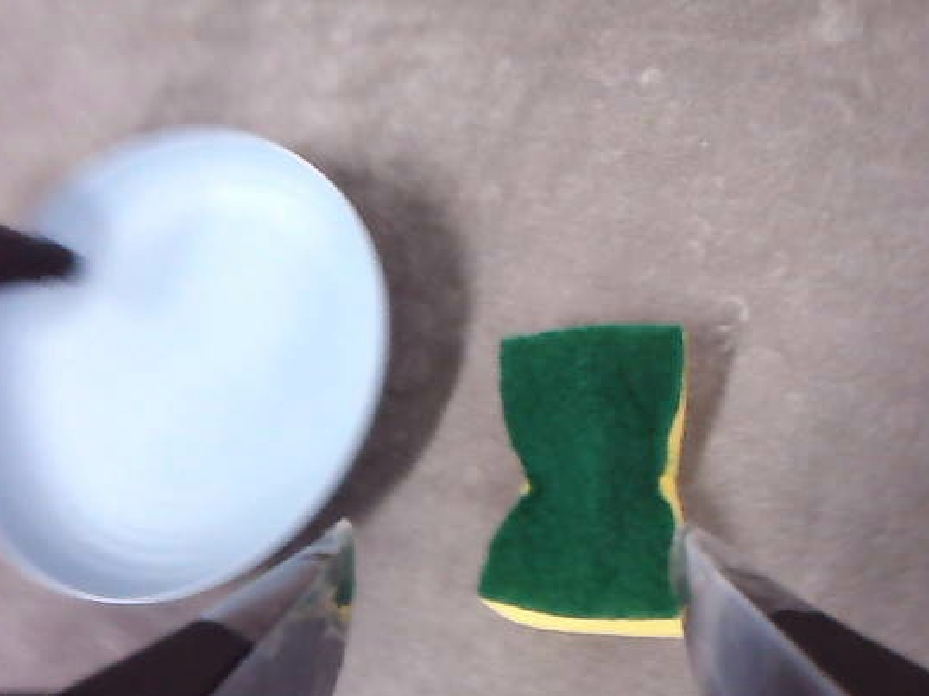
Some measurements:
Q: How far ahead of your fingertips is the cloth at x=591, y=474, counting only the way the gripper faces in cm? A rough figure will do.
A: 12 cm
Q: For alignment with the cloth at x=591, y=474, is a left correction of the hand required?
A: no
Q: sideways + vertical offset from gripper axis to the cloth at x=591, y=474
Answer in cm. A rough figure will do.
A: right by 2 cm, then down by 4 cm
